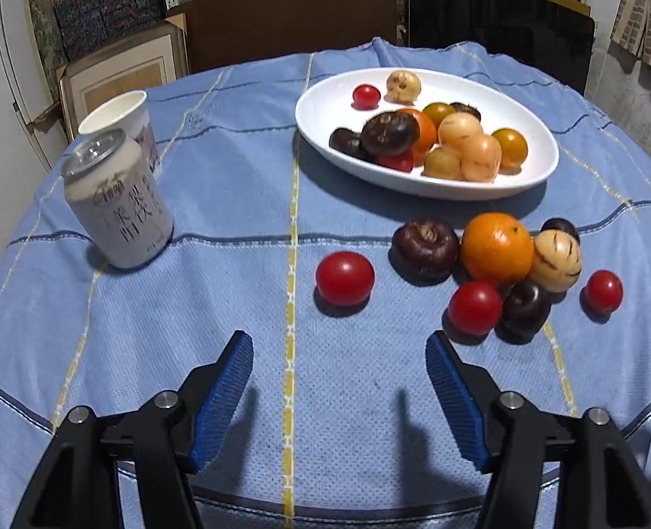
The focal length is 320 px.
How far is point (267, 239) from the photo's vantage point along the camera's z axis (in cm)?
21.9

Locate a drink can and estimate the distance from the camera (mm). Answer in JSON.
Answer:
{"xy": [117, 205], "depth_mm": 170}

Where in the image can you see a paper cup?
(119, 114)

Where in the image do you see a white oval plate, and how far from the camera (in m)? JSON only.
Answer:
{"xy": [323, 122], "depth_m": 0.292}

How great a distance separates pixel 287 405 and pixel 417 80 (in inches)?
13.52

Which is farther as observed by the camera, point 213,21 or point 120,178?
point 213,21

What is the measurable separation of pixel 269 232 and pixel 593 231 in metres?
0.272

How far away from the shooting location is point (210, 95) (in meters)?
0.414

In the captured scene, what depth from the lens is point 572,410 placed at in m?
0.127

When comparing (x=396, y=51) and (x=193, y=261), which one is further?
(x=396, y=51)

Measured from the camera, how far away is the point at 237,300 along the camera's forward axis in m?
0.189

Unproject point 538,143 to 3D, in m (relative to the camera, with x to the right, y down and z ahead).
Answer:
(0.212, -0.121, 0.252)

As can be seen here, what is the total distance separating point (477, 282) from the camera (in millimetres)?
156

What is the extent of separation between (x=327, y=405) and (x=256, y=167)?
0.208 metres

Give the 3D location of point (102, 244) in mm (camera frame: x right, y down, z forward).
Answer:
(-158, -13, 187)

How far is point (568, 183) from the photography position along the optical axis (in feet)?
0.806

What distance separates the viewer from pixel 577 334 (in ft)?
0.509

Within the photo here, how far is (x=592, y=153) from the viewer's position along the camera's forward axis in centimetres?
25.5

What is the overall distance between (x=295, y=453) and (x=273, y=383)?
0.128 ft

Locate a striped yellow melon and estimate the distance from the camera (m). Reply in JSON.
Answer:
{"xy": [556, 261], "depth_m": 0.156}

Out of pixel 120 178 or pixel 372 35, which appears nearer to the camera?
pixel 120 178
